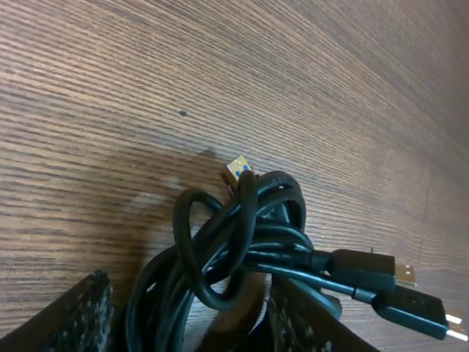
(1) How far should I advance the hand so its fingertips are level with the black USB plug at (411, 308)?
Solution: 1.0 cm.
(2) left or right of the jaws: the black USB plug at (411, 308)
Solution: Right.
